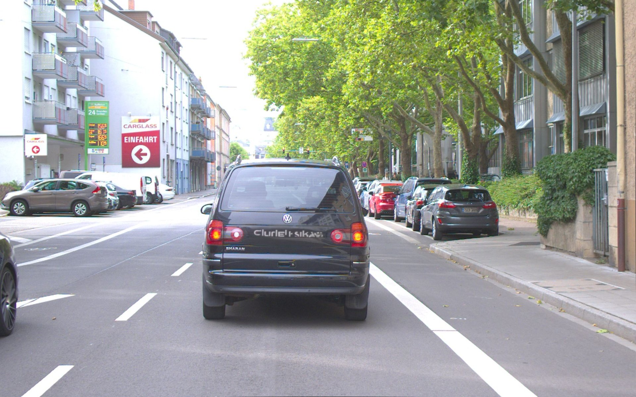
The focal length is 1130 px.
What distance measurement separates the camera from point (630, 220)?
17.0 m

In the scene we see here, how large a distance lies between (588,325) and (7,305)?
238 inches

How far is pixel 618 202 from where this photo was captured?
18223 millimetres

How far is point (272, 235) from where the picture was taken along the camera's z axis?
10942 millimetres

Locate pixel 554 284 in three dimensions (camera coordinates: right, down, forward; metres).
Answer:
(3.32, 1.25, 15.82)

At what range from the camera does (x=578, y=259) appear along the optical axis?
19.5 metres

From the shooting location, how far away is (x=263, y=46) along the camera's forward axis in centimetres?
6505

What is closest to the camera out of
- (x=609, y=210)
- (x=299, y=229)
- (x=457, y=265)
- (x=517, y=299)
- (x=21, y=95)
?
(x=299, y=229)

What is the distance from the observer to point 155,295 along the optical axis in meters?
14.5

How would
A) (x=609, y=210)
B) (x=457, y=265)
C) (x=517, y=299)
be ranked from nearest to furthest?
(x=517, y=299) < (x=609, y=210) < (x=457, y=265)

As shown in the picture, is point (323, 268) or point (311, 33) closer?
point (323, 268)

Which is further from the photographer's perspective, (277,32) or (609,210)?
(277,32)

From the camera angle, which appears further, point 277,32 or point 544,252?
point 277,32

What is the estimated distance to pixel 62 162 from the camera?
79523mm

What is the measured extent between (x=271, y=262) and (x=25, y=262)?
2.44m

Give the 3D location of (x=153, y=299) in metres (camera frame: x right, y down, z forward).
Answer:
(-2.03, 1.30, 14.19)

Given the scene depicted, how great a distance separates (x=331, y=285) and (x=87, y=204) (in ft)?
128

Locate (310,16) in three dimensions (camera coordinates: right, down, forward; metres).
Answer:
(-0.31, -10.45, 66.89)

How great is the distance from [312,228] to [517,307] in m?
4.08

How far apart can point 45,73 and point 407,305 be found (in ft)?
183

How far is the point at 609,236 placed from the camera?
19139 mm

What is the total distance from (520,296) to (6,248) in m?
7.55

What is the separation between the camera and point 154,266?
20008 millimetres
